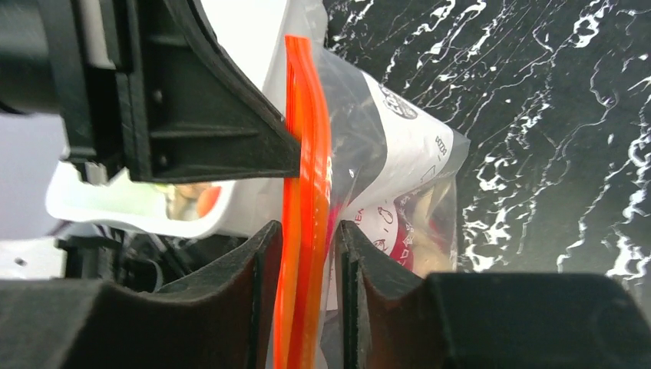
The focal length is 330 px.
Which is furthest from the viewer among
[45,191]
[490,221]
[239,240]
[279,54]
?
[45,191]

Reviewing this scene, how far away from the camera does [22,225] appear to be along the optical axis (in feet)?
2.006

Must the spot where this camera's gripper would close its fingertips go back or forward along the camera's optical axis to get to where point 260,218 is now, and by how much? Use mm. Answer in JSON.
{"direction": "forward", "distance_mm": 233}

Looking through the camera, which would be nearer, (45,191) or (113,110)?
(113,110)

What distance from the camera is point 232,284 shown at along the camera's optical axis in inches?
3.17

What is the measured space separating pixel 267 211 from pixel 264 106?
0.243 metres

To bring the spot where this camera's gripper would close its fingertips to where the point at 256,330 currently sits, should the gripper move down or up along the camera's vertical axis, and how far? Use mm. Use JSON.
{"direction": "down", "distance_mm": 30}

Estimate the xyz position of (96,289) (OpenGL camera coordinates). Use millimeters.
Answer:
(-26, -12, -38)

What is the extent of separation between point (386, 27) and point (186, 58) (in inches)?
16.12

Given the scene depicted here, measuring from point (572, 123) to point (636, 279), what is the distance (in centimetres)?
38.3

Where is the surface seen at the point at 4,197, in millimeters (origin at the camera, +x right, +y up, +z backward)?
(-557, -16, -572)

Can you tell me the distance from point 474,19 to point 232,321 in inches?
18.66

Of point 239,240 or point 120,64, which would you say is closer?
point 120,64

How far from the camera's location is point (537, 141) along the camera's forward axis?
34.6cm

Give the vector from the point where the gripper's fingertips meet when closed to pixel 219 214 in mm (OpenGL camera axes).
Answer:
(-89, -7, -153)

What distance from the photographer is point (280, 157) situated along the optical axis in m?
0.171

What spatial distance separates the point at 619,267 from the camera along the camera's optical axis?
0.285 metres

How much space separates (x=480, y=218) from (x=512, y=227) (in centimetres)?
3.0

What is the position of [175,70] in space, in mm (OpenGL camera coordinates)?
(-65, 51, -144)

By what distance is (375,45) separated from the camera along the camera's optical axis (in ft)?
1.565

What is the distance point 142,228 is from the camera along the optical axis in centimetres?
34.2

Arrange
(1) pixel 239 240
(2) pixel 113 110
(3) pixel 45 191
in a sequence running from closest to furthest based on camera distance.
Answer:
(2) pixel 113 110
(1) pixel 239 240
(3) pixel 45 191

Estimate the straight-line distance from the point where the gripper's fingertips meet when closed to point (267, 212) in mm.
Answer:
249

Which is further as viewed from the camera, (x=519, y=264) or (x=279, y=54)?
(x=279, y=54)

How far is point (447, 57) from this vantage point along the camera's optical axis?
42.2cm

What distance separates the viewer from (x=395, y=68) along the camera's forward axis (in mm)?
450

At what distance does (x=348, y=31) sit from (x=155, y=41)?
429 mm
